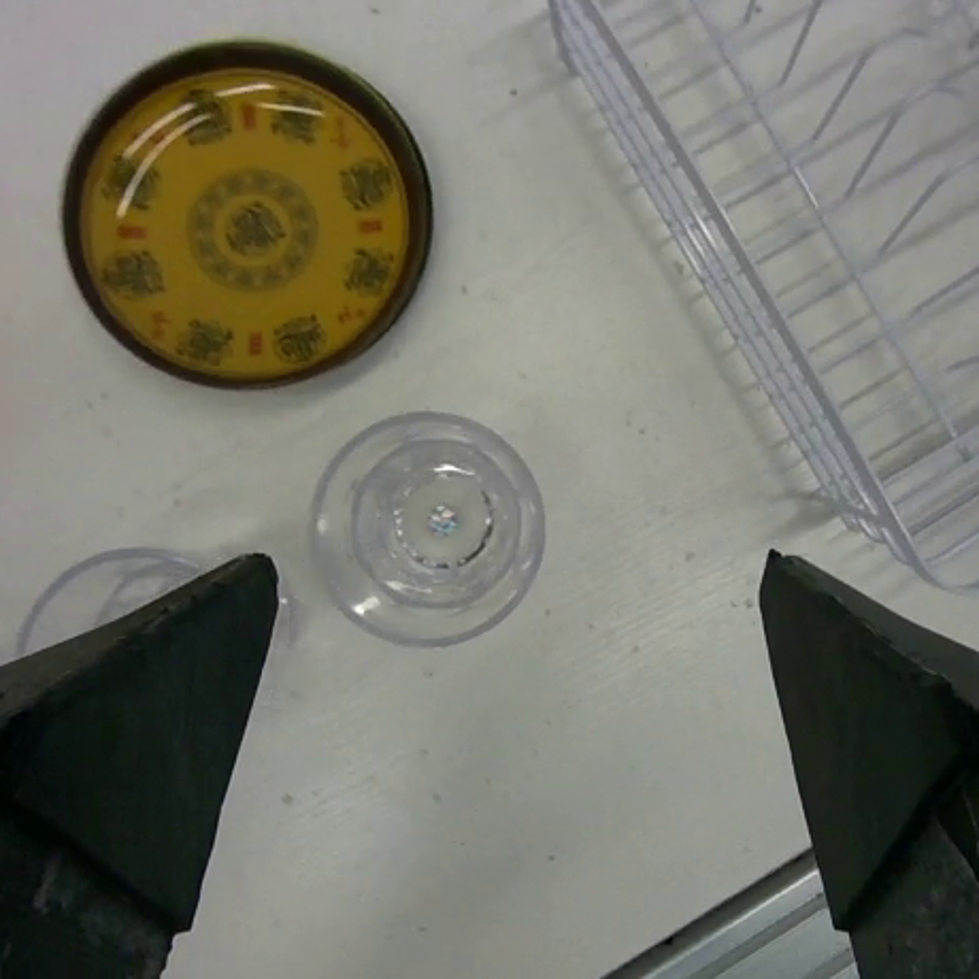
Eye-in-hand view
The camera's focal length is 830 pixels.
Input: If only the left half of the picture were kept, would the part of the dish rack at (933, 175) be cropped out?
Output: yes
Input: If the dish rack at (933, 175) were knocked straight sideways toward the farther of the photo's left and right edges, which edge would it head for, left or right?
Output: left
